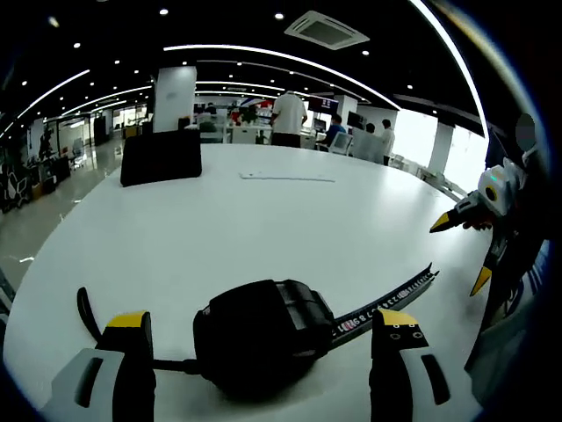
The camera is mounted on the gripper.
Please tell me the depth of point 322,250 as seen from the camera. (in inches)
About 10 in.
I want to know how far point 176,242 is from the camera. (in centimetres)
About 22 cm from the camera.
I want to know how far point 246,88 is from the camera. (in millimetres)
5287 mm, roughly.
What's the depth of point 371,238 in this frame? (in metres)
Roughly 0.28 m.
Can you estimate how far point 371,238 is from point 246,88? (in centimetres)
Looks like 692 cm.
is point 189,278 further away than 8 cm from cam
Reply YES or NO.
YES.
